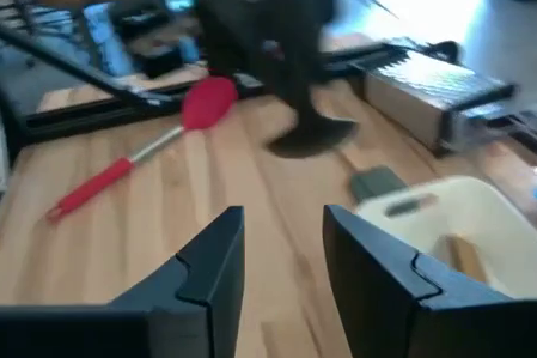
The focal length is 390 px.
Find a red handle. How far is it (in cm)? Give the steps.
Position in the image: (77, 198)
Edge pixels: (47, 218), (129, 161)
Size in the image = sqrt((129 - 47)^2 + (218 - 161)^2) = 100 px
True size ≈ 12.9 cm
Distance from the camera = focal length * true size / size in the image = 390 * 12.9 / 100 = 50.3 cm
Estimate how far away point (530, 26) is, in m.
2.64
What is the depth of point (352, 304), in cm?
8.4
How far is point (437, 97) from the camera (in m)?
0.51
